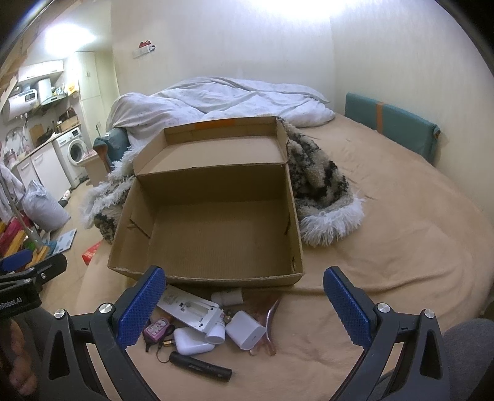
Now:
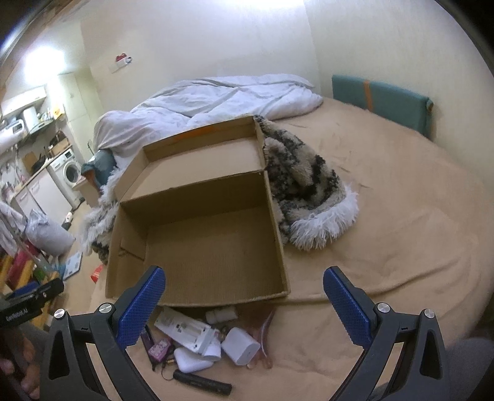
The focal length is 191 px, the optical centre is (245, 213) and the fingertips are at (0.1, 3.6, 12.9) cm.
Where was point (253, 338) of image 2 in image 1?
[259, 322]
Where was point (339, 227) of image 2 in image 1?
[345, 227]
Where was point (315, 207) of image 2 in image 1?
[324, 207]
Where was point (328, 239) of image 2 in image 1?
[335, 237]
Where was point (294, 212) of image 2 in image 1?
[305, 209]
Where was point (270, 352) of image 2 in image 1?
[275, 339]
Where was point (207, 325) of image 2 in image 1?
[215, 304]
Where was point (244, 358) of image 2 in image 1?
[248, 342]
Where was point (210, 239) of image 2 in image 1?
[222, 224]
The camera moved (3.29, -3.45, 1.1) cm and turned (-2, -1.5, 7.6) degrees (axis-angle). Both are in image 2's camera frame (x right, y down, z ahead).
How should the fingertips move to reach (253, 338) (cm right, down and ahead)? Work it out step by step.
In image 1: (259, 322)
Lens distortion: too large to triangulate
Depth by eye: about 23.1 cm
Right of the camera: about 1.2 cm
Down from the camera: about 17.9 cm
From the fingertips = (right, down, depth) - fingertips = (1.2, 17.9, 23.1) - (0.1, 3.6, 12.9) = (1.1, 14.3, 10.2) cm
If I closed now, would that point be between the fingertips? no
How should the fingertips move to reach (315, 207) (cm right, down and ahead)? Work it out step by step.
In image 1: (324, 207)
Lens distortion: small
With the camera's turn undone = (324, 207) rotated by (2, 1.5, -7.6) degrees = (328, 189)
Shift in y = 189 - 207 = -18 px
Pixels from centre = 189 - 213 = -24 px
Depth = (focal length * move down - pixels from centre * move ahead) / shift = (191 * (-3.45) - (-24) * 1.1) / (-18) = (-658.95 - (-26.4)) / (-18) = -632.55 / (-18) = 35.1 cm
Right of the camera: about 13.6 cm
Down from the camera: about -1.2 cm
From the fingertips = (right, down, depth) - fingertips = (13.6, -1.2, 35.1) - (0.1, 3.6, 12.9) = (13.5, -4.8, 22.2) cm
If I closed now, would that point be between the fingertips? no
